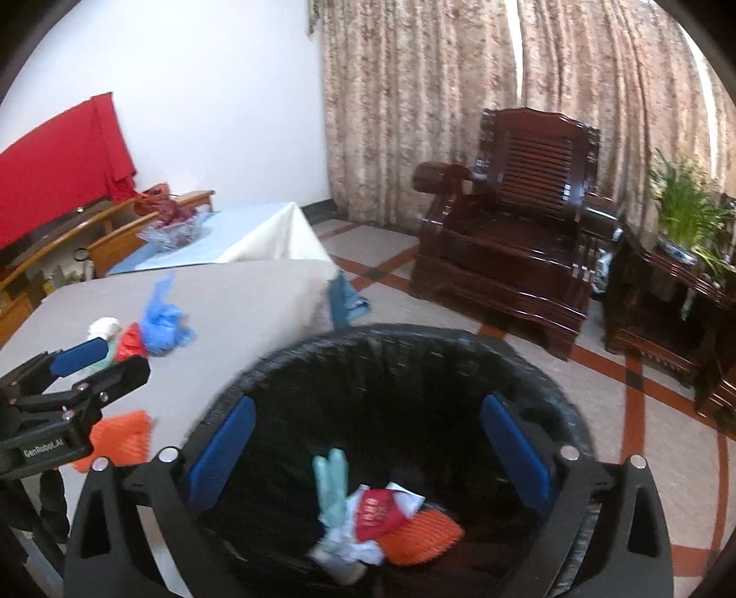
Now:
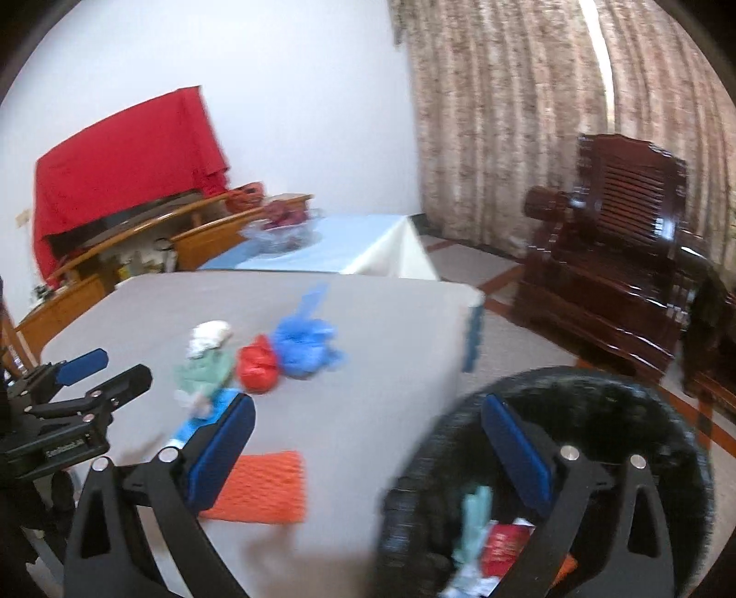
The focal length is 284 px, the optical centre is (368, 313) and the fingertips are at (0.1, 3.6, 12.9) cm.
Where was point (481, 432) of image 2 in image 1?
[285, 389]
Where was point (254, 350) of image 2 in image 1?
[125, 335]
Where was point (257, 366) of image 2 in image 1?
[126, 348]
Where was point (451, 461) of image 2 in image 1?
[261, 415]
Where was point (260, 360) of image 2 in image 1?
[128, 343]
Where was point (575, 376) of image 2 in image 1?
[391, 331]
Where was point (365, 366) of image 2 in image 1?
[209, 341]
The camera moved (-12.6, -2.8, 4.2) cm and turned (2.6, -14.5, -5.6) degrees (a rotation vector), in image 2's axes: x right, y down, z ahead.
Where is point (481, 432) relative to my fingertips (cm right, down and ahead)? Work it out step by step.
Match in image 1: (285, 389)
Lens distortion: too large to triangulate
Depth ≈ 23.2 cm
Right of the camera ≈ 10.4 cm
Down from the camera ≈ 11.0 cm
Offset = (right, down, depth) - fingertips = (10.4, 11.0, 23.2) - (0.1, 3.6, 12.9) = (10.3, 7.4, 10.3) cm
Between the fingers? no
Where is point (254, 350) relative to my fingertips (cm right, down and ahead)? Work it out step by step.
Match in image 1: (125, 335)
Lens distortion: too large to triangulate
Depth ≈ 32.4 cm
Right of the camera ≈ -13.9 cm
Down from the camera ≈ 4.4 cm
Offset = (right, down, depth) - fingertips = (-13.9, 4.4, 32.4) - (0.1, 3.6, 12.9) = (-14.0, 0.8, 19.5) cm
Between the fingers? no
